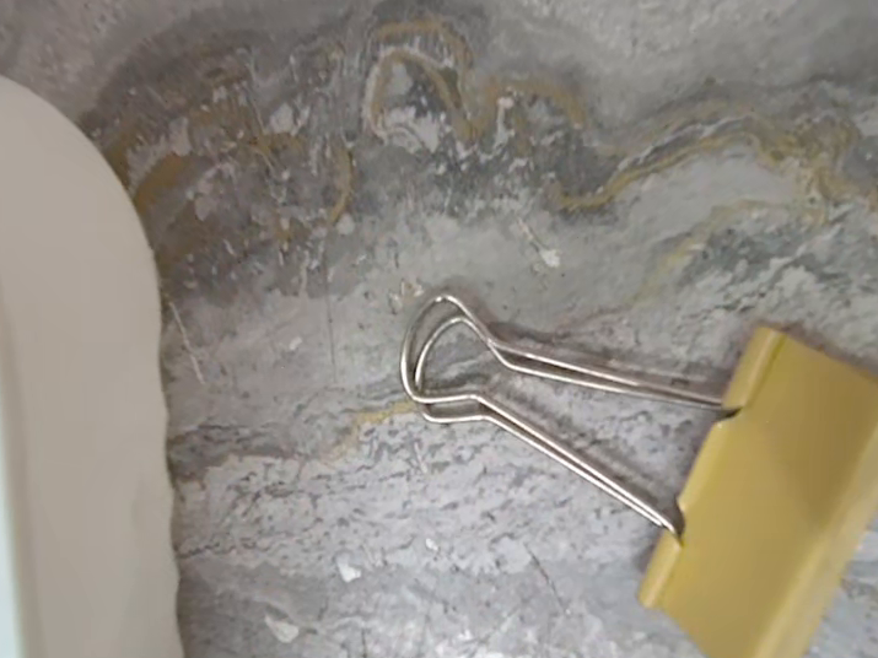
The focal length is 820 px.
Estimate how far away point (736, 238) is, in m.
0.140
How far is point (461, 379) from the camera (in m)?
0.153
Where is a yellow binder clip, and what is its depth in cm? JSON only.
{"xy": [807, 446], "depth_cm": 13.1}
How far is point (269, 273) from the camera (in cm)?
15.5
